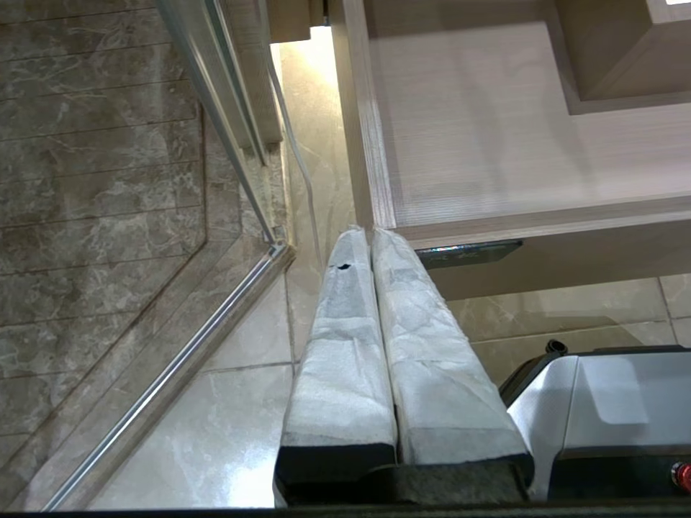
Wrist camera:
farther item, the point at (351,22) vs the point at (288,366):
the point at (288,366)
camera range to the point at (290,137):
0.76 m
Euclidean distance the point at (306,170) to the point at (290,137):
0.06 m
straight-line distance the point at (646,298) to the point at (288,366):
0.55 m
camera range to the point at (646,298):
0.72 m
the point at (236,436) range from camera:
0.65 m
